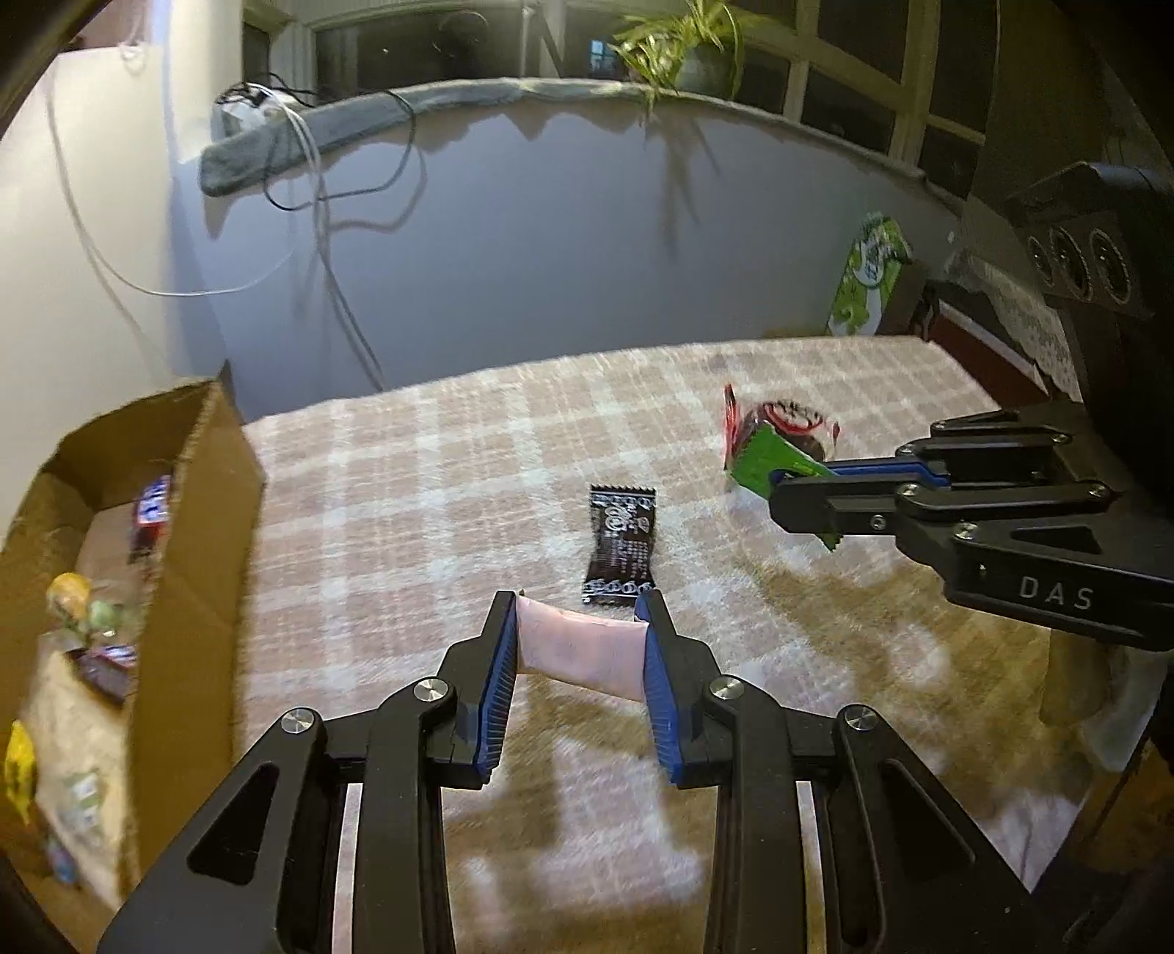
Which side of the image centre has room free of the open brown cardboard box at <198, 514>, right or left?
right
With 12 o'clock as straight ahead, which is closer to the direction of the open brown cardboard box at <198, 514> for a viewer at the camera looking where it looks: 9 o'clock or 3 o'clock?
9 o'clock
